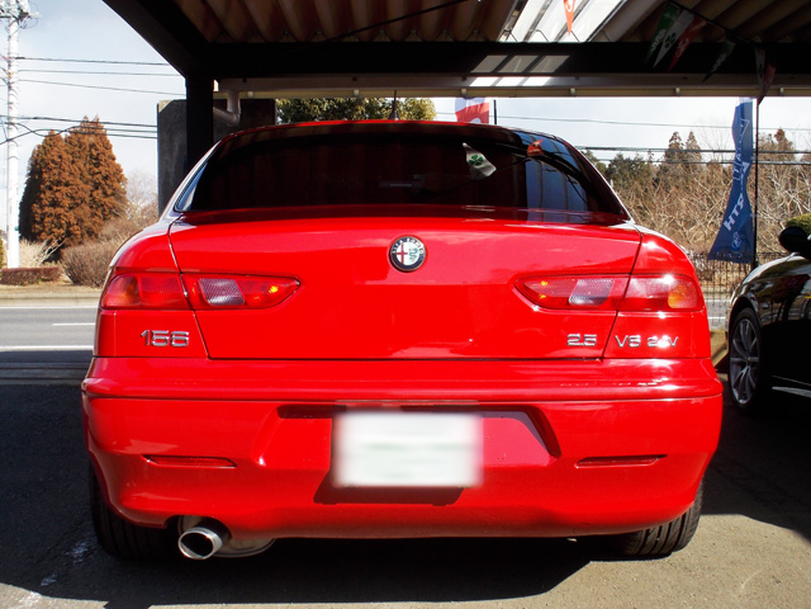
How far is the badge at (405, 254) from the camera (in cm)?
242.0
